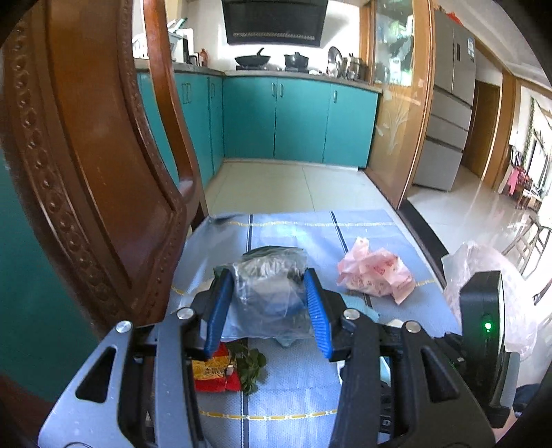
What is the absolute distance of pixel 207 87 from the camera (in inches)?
42.19

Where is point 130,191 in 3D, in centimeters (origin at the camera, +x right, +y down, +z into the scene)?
(-12.7, -2.9, 16.6)

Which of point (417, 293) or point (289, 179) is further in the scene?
point (289, 179)

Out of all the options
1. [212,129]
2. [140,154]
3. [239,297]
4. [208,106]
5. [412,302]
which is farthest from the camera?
[212,129]

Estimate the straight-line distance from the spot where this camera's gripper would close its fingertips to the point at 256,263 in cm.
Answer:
2.1

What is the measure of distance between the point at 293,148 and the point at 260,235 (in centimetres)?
150.3

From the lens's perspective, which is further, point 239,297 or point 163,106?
point 163,106

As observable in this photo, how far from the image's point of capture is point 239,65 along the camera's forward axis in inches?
58.37

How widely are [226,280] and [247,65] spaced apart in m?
1.927

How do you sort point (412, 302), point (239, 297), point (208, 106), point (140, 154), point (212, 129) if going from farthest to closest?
point (212, 129), point (208, 106), point (412, 302), point (140, 154), point (239, 297)

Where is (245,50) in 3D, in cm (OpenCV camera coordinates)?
(-21.4, -168.2, 157.2)

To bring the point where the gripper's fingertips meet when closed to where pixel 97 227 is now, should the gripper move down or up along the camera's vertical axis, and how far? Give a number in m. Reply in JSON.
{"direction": "up", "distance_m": 0.031}

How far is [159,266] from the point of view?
193 mm

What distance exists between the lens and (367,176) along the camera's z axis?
173.3 cm

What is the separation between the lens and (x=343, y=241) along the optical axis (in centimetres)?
36.0

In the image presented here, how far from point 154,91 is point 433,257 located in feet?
4.435

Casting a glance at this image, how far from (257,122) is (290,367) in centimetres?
169.6

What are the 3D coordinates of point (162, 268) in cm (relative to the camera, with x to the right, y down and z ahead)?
(-10.9, 4.9, 19.7)

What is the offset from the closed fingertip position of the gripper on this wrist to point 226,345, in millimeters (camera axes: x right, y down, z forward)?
(-45, 103, 75)

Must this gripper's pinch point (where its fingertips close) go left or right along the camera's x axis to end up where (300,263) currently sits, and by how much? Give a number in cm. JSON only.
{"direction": "right", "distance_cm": 1.9}

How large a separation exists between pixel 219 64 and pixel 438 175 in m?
2.451

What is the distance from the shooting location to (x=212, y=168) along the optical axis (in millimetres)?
1434

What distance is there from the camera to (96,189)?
0.388 feet

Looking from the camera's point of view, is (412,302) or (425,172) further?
(425,172)

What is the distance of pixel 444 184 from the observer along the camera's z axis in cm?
161.1

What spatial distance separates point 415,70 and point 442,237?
113.9cm

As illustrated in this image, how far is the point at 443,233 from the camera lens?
111.5cm
